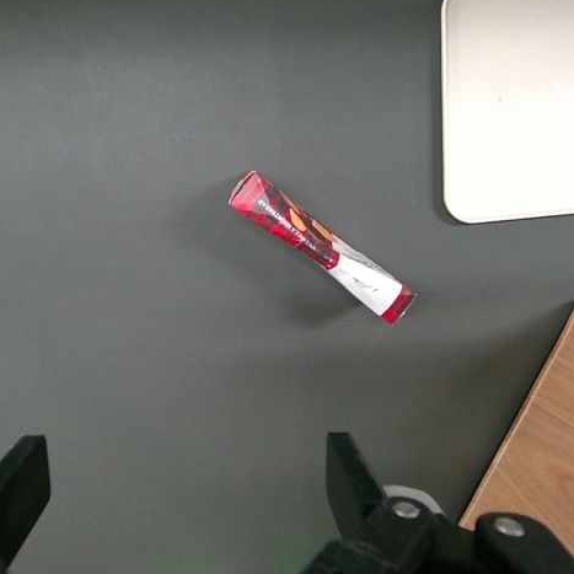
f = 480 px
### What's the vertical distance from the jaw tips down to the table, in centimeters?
42.7 cm

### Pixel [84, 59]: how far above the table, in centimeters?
0.0 cm

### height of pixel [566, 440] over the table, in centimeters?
8.5 cm

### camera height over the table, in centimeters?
57.6 cm

